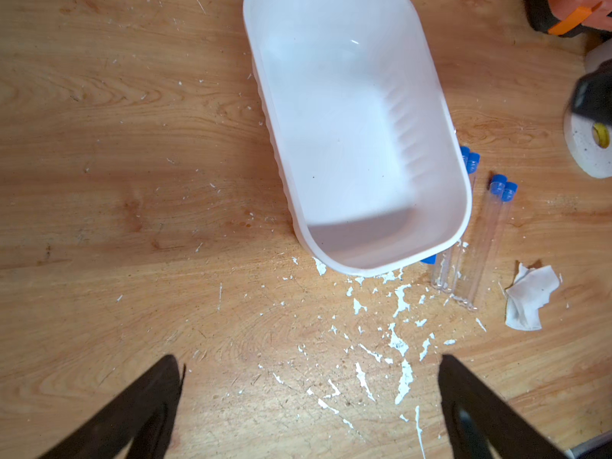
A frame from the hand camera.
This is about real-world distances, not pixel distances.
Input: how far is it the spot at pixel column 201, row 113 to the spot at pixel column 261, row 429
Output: 10.4 inches
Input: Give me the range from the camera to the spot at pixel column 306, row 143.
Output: 10.2 inches
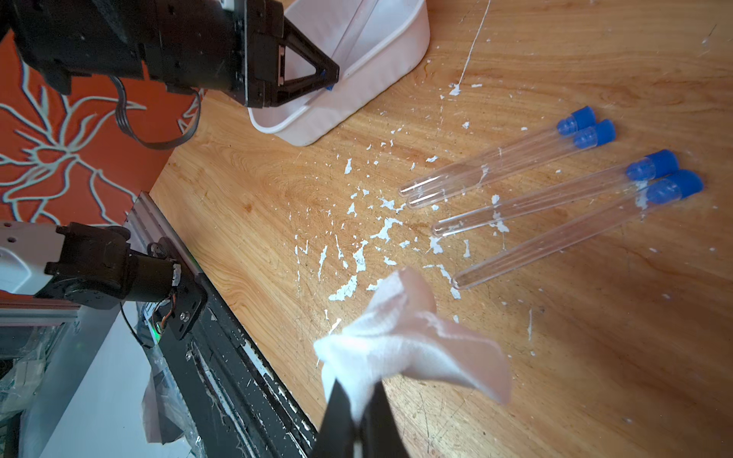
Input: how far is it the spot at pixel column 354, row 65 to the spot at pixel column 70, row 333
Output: 31.8 inches
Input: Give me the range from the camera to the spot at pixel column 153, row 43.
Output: 7.1 inches
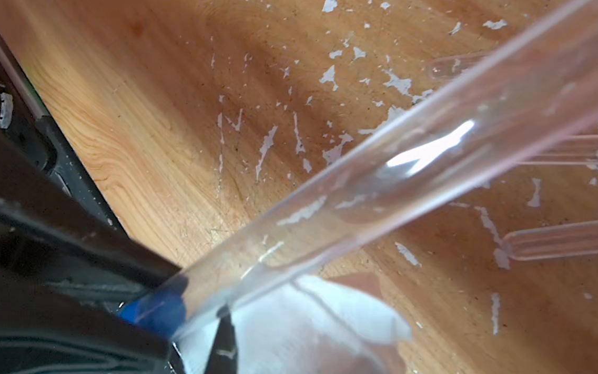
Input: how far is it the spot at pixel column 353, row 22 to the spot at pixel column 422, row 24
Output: 1.7 inches
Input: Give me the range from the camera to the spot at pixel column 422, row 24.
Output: 9.2 inches
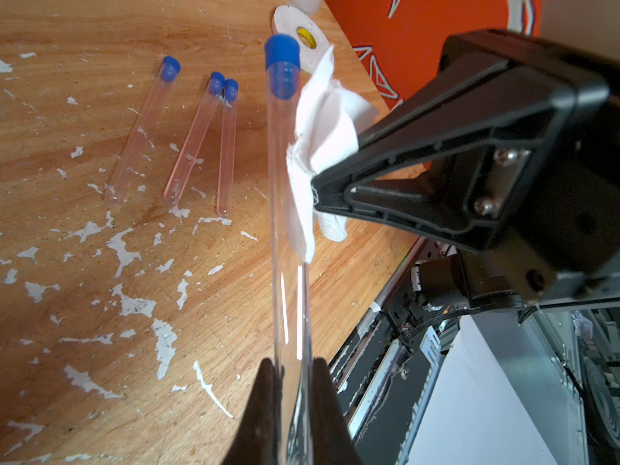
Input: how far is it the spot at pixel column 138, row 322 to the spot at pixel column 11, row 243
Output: 3.5 inches
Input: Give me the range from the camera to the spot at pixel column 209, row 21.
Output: 12.6 inches
